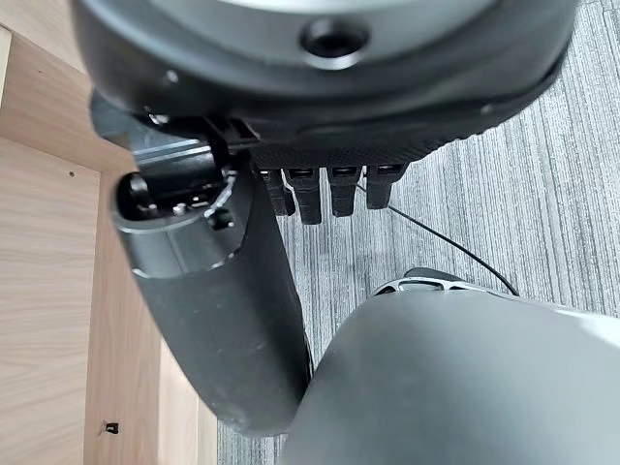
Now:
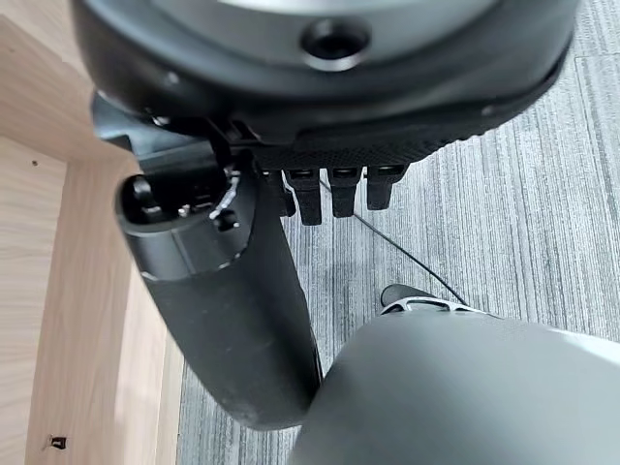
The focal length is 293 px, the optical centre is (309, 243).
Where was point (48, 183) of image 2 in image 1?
[85, 192]
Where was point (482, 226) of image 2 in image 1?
[508, 201]
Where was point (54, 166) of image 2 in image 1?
[89, 175]
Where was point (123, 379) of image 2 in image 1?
[164, 367]
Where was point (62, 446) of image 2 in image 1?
[115, 431]
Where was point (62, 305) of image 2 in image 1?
[107, 303]
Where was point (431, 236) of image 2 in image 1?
[453, 216]
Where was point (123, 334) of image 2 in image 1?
hidden
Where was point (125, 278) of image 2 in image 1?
hidden
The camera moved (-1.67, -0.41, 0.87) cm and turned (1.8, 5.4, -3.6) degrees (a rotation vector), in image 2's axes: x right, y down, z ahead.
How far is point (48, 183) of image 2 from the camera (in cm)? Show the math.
Same point in image 1: (85, 192)
Lens distortion: small
Without the rotation = (85, 192) rotated by (-1.8, -5.4, 3.6) degrees = (43, 182)
Disparity in x = 43 - 48 = -5 px, too small to triangulate
Depth by eye ≈ 64.3 cm
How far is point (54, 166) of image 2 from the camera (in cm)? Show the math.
Same point in image 1: (89, 175)
Lens distortion: small
Without the rotation = (89, 175) rotated by (-1.8, -5.4, 3.6) degrees = (49, 164)
Disparity in x = 49 - 54 = -5 px, too small to triangulate
Depth by eye ≈ 65.3 cm
